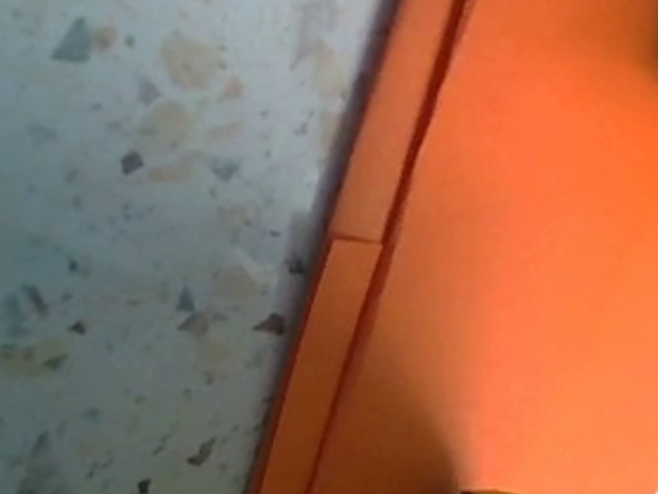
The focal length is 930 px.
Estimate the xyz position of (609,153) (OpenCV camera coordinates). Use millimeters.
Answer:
(28, -10, 91)

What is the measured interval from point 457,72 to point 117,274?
31mm

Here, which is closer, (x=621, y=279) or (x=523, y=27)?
(x=523, y=27)

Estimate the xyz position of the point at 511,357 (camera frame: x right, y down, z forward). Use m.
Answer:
(0.018, 0.011, 0.092)

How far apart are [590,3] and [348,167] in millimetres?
29

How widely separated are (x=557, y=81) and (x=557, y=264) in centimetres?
1.9

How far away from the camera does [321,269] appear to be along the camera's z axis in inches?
2.95

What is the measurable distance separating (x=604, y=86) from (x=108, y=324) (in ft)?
0.169

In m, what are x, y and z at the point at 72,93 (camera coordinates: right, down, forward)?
(-0.016, -0.010, 0.060)

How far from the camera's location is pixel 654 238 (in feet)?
0.333

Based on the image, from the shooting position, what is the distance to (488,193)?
0.082 metres

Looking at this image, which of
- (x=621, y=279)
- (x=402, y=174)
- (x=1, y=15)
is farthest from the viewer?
(x=621, y=279)

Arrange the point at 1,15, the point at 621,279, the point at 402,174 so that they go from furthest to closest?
the point at 621,279, the point at 402,174, the point at 1,15

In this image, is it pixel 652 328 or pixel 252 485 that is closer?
pixel 252 485

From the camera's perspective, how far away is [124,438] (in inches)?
2.74

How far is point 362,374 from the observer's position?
0.262 ft

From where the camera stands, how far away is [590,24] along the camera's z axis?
0.273 ft

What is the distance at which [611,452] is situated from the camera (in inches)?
4.35

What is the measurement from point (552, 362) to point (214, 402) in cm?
4.0

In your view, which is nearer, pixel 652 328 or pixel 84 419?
pixel 84 419

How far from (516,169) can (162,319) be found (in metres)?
0.035

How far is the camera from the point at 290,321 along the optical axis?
0.248 ft

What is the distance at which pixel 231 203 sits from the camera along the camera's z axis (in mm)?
69
